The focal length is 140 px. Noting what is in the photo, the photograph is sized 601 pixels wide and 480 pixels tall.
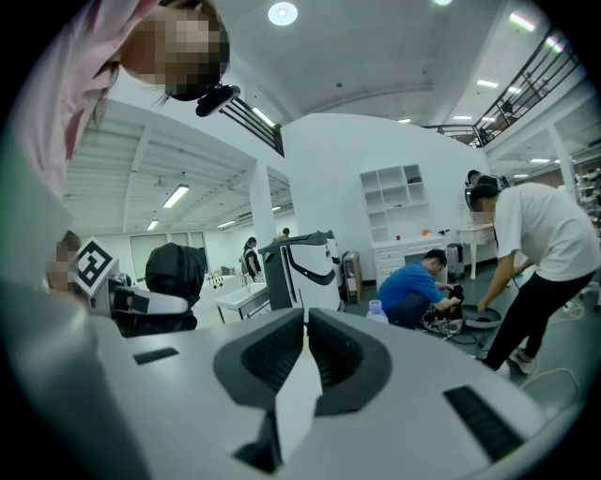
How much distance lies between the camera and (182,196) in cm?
278.0

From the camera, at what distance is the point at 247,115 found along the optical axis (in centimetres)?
203.8

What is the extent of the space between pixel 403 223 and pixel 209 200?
4139 millimetres

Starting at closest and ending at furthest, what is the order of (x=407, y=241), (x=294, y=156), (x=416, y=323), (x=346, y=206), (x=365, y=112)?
(x=416, y=323) < (x=407, y=241) < (x=346, y=206) < (x=294, y=156) < (x=365, y=112)

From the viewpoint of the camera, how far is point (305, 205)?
2.664 meters

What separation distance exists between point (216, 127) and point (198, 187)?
6.219 feet

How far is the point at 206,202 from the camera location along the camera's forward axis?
3.190m

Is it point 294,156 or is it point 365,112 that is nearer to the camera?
point 294,156

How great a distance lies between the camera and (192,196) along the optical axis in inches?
116.40

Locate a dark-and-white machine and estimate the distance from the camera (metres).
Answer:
(305, 267), 1.240 metres

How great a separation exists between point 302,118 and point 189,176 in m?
2.633

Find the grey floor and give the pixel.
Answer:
(563, 348)

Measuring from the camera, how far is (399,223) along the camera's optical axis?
77.46 inches

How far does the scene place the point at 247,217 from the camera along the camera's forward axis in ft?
17.128

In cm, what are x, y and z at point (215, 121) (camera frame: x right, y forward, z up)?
(-108.2, 126.6, 143.9)

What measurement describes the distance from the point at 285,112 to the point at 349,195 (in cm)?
378.4

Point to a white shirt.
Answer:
(535, 235)

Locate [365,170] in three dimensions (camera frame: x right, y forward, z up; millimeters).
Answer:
(1040, 2157, 1168)

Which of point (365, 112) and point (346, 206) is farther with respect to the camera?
point (365, 112)

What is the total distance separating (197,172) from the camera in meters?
2.123
